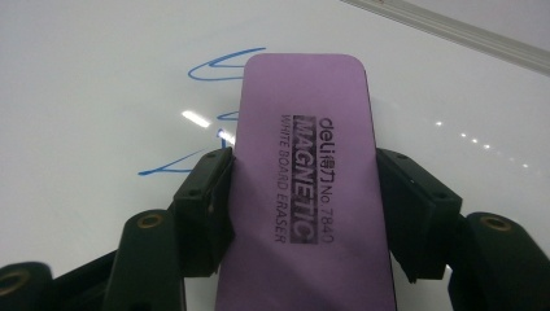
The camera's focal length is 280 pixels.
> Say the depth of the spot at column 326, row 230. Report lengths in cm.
7.7 centimetres
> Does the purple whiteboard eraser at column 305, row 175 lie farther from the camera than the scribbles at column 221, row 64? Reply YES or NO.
NO
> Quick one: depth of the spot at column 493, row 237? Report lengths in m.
0.058 metres
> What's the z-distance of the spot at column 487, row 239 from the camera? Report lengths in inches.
2.3 inches
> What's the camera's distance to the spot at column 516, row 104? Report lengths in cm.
14.4 centimetres
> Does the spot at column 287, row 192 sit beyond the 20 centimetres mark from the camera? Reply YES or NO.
NO
